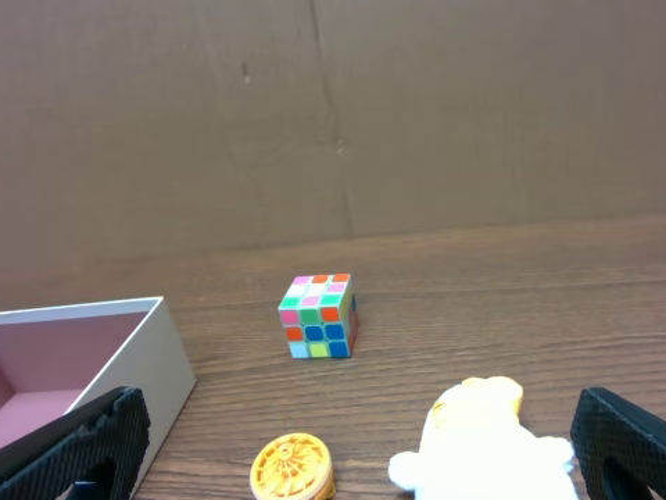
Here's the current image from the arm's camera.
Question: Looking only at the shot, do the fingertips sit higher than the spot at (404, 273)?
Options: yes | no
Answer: no

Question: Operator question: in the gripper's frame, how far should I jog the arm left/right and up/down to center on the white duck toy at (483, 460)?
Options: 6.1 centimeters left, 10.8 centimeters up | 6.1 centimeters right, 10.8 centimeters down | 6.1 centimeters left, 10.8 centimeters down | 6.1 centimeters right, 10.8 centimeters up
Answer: 6.1 centimeters right, 10.8 centimeters down

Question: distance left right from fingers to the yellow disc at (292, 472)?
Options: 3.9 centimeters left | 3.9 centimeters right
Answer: 3.9 centimeters left

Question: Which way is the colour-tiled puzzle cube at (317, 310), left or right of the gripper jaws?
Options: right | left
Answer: left

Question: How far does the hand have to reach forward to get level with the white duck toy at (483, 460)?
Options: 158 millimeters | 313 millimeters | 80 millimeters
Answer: 80 millimeters

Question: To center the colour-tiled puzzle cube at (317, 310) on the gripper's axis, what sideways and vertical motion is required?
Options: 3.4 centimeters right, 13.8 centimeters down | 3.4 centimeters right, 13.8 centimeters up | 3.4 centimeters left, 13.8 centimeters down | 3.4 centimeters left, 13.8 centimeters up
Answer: 3.4 centimeters left, 13.8 centimeters down

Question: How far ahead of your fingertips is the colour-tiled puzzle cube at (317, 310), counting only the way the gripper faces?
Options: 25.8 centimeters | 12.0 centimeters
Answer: 25.8 centimeters

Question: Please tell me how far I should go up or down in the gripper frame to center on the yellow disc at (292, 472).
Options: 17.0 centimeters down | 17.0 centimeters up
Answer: 17.0 centimeters down

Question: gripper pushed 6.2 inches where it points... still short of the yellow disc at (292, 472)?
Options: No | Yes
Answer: No

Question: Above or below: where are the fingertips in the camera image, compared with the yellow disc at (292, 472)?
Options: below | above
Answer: above

